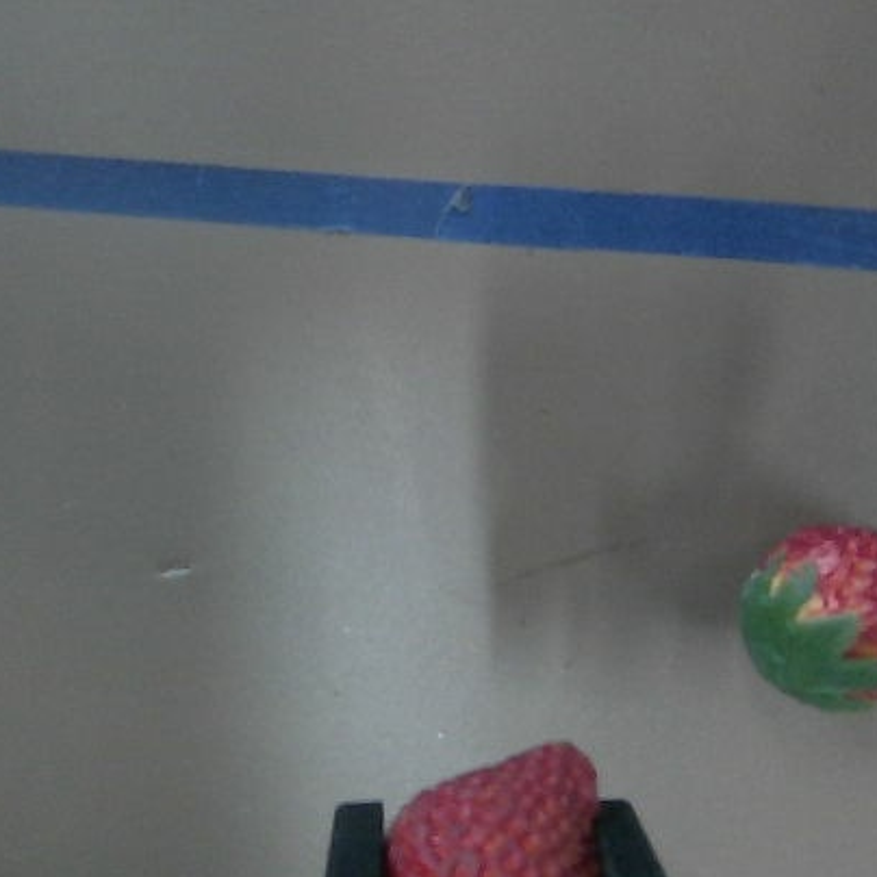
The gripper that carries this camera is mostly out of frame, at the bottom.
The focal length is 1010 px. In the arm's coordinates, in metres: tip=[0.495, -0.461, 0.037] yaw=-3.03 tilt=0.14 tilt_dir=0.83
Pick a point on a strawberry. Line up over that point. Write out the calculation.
Strawberry: at (845, 606)
Spot straight below the gripper: (483, 865)
Error right in the picture ≈ 0.058 m
Error up in the picture ≈ 0.039 m
Picture right, in the arm's axes = (cos(yaw), sin(yaw)) = (cos(-3.03), sin(-3.03)) = (-0.994, -0.111)
Picture up, in the arm's axes = (-sin(yaw), cos(yaw)) = (0.111, -0.994)
Move = error right × picture right + error up × picture up = 0.058 × (-0.994, -0.111) + 0.039 × (0.111, -0.994) = (-0.053, -0.045) m
New position = tip + move = (0.495, -0.461) + (-0.053, -0.045) = (0.442, -0.506) m
Distance to move = √((-0.053)² + (-0.045)²) = 0.070 m
Lined up to begin with (within 0.02 m)? 0.070 ≥ 0.02, so no
